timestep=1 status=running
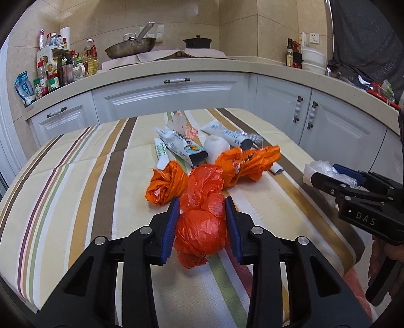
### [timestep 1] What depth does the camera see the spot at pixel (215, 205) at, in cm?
Close to 11.3cm.

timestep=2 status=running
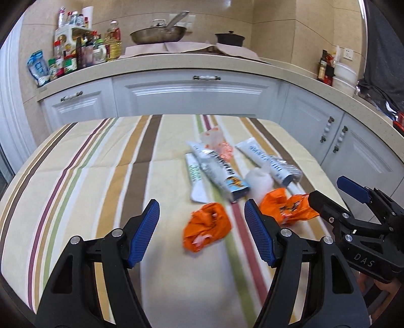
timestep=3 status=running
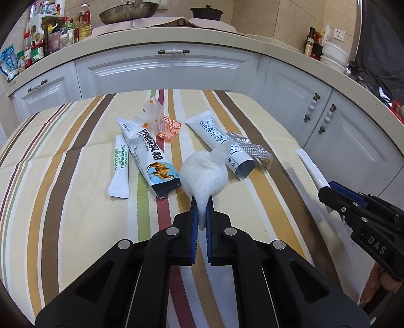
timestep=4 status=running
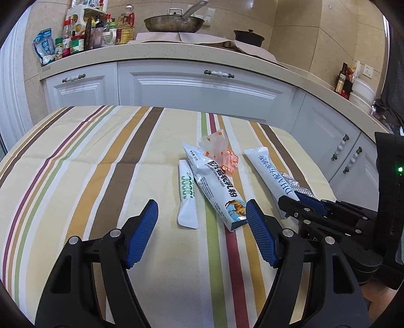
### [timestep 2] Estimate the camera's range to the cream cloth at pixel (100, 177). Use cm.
The cream cloth at pixel (100, 177) sits about 22.3cm away.

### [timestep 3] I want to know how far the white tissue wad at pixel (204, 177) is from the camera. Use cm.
Close to 11.9cm.

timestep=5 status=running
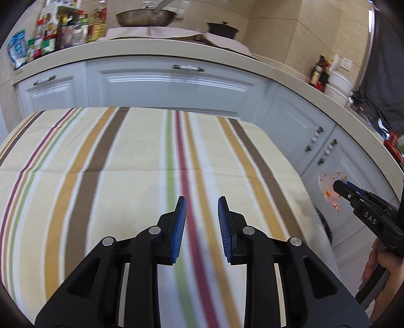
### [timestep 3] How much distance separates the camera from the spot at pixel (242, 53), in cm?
It's about 55.3cm away.

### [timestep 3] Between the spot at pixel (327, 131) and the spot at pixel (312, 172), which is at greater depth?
The spot at pixel (327, 131) is further.

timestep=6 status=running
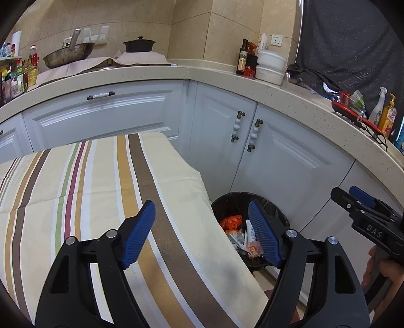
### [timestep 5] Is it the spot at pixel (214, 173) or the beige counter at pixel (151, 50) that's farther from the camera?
The beige counter at pixel (151, 50), by depth.

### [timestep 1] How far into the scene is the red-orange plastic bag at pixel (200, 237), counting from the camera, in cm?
Somewhere near 8.8cm.

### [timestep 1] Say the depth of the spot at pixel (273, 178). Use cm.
It's 21.2cm away.

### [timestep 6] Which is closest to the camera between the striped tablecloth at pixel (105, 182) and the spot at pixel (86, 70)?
The nearer one is the striped tablecloth at pixel (105, 182).

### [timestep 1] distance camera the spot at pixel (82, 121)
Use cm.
Estimated at 53.3cm.

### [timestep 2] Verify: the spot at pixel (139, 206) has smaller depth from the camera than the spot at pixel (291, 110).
Yep.

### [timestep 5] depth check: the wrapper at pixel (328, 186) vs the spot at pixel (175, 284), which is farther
The farther one is the wrapper at pixel (328, 186).

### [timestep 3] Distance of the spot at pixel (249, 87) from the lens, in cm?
Close to 70.6cm.

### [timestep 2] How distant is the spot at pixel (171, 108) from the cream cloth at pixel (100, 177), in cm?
About 48.8cm, straight-line.

